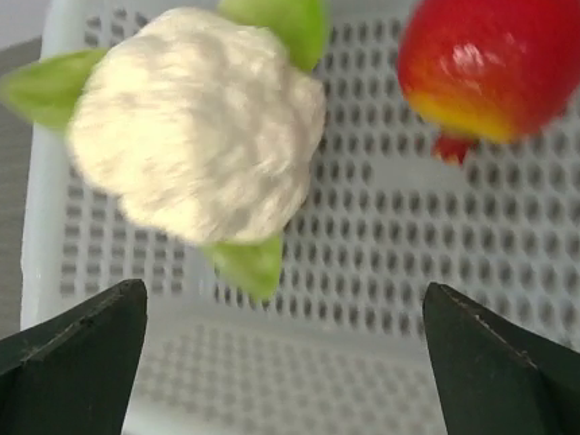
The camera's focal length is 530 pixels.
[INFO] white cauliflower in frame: YES
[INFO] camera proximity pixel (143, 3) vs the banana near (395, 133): not visible
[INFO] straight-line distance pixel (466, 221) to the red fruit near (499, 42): 10.0 cm
